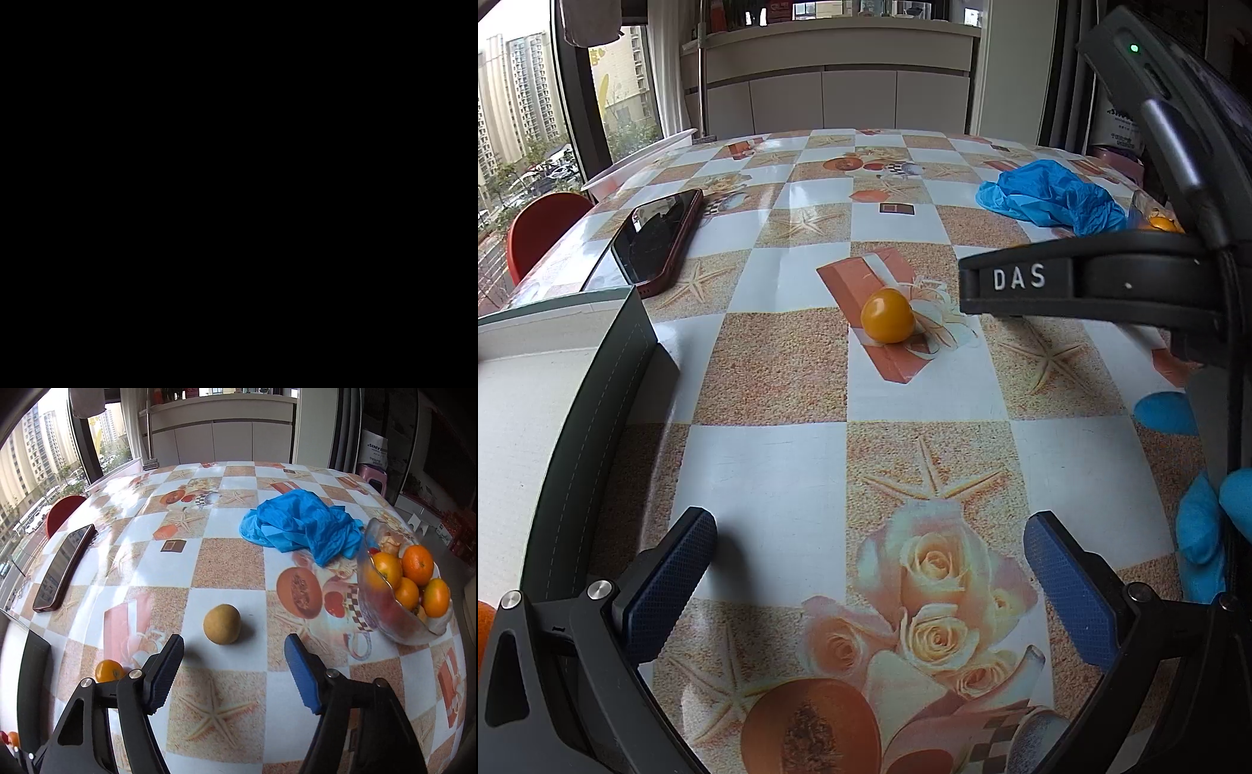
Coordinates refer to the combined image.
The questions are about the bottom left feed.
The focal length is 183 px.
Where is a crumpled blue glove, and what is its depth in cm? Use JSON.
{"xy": [300, 526], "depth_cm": 15.0}
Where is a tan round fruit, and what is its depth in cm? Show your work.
Pixel: (222, 624)
Endpoints: (222, 604), (222, 645)
Apparent size = 645 − 604 = 41 px
Physical size ≈ 2.7 cm
Distance from the camera = focal length × physical size / apparent size = 183 × 2.7 / 41 = 12.1 cm
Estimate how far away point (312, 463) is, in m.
0.985
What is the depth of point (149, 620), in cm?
13.7
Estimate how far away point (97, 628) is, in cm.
13.2
